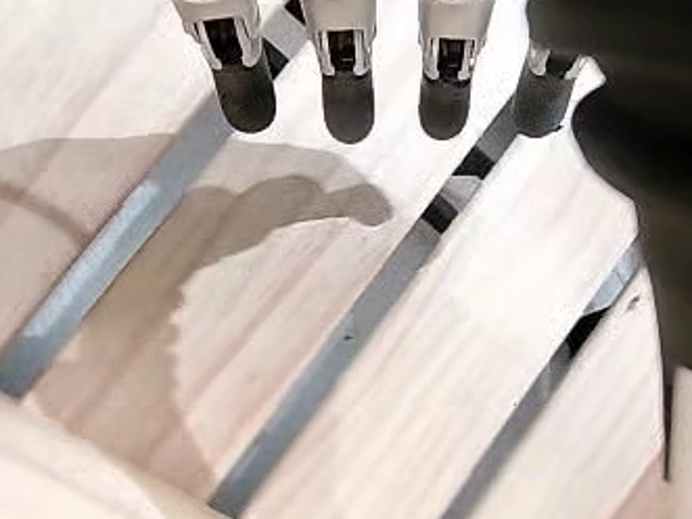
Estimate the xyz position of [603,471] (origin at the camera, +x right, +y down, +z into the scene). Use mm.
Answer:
(99, 82, 243)

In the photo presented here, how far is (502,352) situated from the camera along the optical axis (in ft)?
0.747

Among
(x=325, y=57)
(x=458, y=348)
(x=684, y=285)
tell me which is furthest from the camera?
(x=458, y=348)

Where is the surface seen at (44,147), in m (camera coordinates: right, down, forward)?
(-0.080, -0.030, 0.183)

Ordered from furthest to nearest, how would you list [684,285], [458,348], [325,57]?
1. [458,348]
2. [325,57]
3. [684,285]

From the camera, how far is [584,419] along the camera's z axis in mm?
239

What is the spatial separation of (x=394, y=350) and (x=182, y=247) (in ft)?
0.246

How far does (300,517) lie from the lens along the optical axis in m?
0.212

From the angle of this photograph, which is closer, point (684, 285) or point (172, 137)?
point (684, 285)

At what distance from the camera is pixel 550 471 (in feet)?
0.777

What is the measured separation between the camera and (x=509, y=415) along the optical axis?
0.230 m

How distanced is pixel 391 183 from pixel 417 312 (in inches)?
1.74

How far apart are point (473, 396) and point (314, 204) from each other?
0.087 metres

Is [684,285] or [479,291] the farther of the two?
[479,291]

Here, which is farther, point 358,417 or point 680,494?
point 358,417

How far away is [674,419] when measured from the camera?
62 mm

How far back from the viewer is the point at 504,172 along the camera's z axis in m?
0.223

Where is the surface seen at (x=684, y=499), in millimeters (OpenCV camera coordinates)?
(34, 24, 63)

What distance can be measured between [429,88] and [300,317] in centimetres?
8.3

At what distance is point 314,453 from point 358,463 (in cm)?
1.6

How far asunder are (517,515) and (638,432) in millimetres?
60

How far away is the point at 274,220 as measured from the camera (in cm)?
20.5

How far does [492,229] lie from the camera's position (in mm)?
222
